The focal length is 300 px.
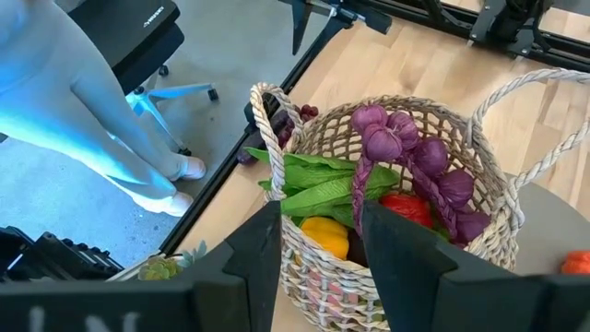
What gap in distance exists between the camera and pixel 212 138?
65.19 inches

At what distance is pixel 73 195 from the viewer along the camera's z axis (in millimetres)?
1519

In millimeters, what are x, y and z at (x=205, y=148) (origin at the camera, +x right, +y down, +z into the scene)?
(-480, -89, 1630)

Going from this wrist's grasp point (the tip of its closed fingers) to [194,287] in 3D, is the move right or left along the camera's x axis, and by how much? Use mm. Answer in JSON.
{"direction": "left", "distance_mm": 22}

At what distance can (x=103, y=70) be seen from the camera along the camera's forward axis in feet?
3.008

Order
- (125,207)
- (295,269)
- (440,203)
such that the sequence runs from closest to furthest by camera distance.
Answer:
(295,269), (440,203), (125,207)

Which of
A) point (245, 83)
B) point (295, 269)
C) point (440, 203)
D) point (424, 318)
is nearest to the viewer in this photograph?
point (424, 318)

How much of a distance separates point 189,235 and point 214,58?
5.439 ft

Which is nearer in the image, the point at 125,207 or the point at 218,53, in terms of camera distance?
the point at 125,207

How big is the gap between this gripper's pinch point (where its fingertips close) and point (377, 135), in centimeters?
26.5

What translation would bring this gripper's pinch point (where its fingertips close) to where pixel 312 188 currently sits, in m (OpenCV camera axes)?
(0.014, 0.010, 0.245)

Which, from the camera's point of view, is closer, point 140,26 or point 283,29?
point 140,26

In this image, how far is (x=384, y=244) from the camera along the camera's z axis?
87 millimetres

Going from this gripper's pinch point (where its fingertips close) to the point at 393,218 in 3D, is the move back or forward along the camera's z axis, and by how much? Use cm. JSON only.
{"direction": "back", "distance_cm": 2.2}

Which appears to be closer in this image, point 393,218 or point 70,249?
point 393,218

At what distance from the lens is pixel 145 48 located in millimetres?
1130

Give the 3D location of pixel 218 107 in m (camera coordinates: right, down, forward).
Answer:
(-0.441, -0.335, 1.753)

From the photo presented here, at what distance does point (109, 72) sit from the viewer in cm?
94.1

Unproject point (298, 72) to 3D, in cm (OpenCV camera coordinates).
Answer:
(1.3, -21.1, 68.3)

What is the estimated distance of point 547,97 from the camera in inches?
24.03

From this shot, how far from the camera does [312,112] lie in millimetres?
609

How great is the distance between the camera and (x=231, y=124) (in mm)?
1692

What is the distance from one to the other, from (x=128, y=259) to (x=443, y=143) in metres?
1.418

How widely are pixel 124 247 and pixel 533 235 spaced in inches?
59.24

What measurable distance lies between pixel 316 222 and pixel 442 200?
0.181 m

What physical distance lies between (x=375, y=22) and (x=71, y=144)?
3.091 feet

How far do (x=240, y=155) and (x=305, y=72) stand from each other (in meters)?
0.262
